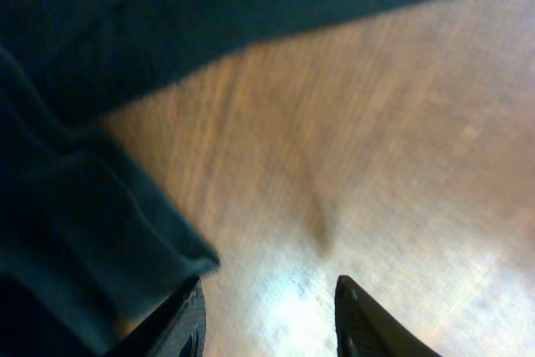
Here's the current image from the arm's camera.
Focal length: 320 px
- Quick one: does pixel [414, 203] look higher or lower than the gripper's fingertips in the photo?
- Higher
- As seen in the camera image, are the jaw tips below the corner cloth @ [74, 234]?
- Yes
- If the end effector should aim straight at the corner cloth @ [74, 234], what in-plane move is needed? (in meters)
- Left by 0.053 meters and up by 0.021 meters
